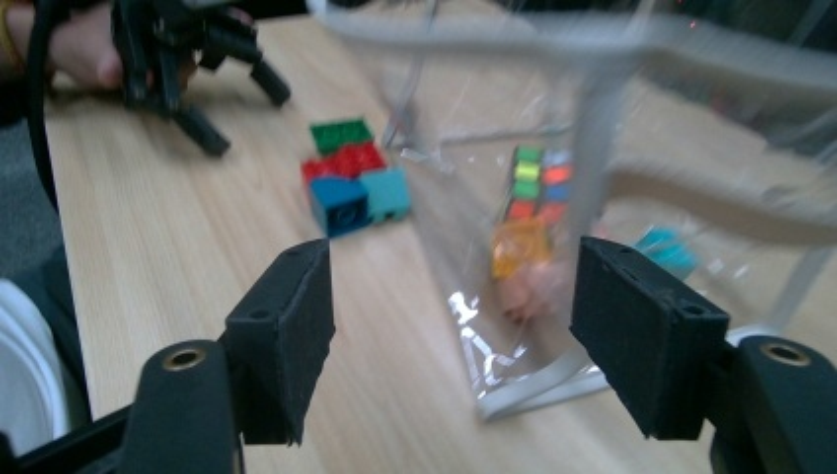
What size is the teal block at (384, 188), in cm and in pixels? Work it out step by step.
Actual size ≈ 3.3 cm
Opposite edges: (381, 171), (390, 218)
Apparent size = √((390 − 381)² + (218 − 171)²) = 48 px
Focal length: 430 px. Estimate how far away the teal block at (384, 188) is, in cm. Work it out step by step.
Distance = focal length × actual size / apparent size = 430 × 3.3 / 48 = 29.6 cm
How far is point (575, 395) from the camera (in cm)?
23.1
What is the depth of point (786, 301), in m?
0.25
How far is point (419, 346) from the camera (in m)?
0.25
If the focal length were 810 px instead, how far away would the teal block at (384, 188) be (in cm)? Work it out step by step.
Distance = focal length × actual size / apparent size = 810 × 3.3 / 48 = 55.7 cm
